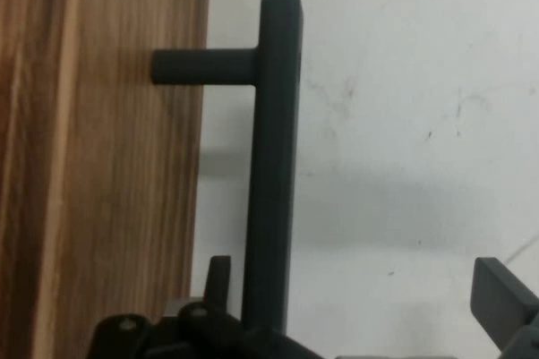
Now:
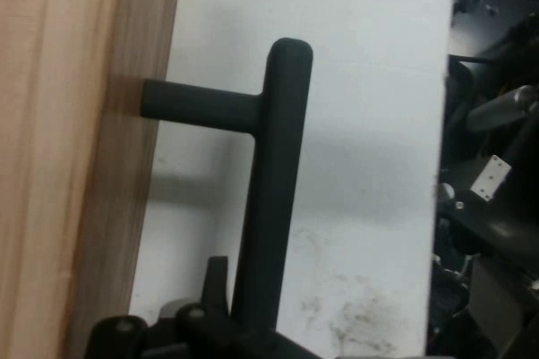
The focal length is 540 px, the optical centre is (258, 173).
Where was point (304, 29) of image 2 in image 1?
out of view
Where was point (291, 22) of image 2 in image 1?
out of view
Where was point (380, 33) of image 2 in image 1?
out of view
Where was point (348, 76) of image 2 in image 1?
out of view
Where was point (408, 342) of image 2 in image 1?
out of view
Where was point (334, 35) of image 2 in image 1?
out of view
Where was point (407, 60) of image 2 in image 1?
out of view
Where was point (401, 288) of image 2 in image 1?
out of view
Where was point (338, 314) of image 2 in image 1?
out of view
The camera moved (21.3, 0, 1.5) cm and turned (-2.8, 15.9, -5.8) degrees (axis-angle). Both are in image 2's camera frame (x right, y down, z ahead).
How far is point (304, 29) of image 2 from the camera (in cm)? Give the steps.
Match in image 1: out of view, so can't triangulate
Depth by eye ≈ 26.6 cm
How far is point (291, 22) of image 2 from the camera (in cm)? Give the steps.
Match in image 1: out of view, so can't triangulate
Depth by eye ≈ 26.5 cm
